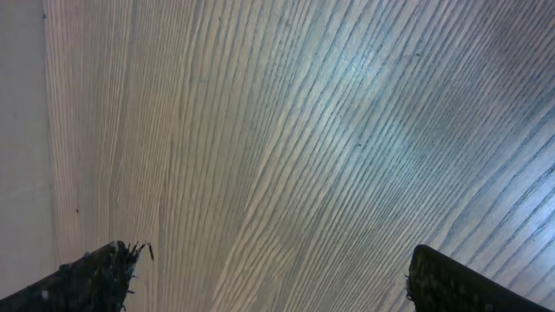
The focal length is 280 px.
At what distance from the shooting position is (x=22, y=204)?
19.25 inches

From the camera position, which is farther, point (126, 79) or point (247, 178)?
point (126, 79)

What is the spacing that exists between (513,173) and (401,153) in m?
0.074

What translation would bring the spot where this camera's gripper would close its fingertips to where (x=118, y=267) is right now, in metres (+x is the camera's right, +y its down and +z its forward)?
(-0.047, -0.001, -0.010)

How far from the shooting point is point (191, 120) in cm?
31.5

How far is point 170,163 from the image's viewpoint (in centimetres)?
35.1

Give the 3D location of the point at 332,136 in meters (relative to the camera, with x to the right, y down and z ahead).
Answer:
(0.050, -0.016, 0.246)

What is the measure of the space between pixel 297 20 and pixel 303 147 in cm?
10.9

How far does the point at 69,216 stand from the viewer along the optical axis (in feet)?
1.693

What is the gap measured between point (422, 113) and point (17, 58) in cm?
50.7

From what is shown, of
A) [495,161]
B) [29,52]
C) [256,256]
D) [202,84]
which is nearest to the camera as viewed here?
[495,161]

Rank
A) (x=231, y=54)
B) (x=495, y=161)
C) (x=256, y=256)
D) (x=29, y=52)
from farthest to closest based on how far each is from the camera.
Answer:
1. (x=29, y=52)
2. (x=256, y=256)
3. (x=231, y=54)
4. (x=495, y=161)

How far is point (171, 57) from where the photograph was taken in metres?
0.303

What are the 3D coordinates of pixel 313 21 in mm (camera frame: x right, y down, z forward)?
(31, -108, 226)

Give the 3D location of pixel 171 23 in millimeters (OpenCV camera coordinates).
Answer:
(-108, -136, 290)

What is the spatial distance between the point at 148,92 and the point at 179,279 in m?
0.272

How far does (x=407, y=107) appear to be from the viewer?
8.39 inches

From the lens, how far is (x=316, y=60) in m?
0.234

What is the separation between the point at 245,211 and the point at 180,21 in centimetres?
21.1

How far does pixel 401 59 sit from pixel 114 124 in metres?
0.358

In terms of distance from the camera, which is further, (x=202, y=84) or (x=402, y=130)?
(x=202, y=84)

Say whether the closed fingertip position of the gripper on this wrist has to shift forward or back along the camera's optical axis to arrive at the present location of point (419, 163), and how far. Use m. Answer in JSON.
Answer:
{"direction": "forward", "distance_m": 0.126}

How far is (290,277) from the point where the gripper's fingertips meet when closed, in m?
0.243

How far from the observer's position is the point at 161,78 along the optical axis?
31.8 centimetres

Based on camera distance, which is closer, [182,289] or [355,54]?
[355,54]

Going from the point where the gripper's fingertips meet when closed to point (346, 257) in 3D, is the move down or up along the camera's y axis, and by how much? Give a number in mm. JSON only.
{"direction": "down", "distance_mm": 66}

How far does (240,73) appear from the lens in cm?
27.0
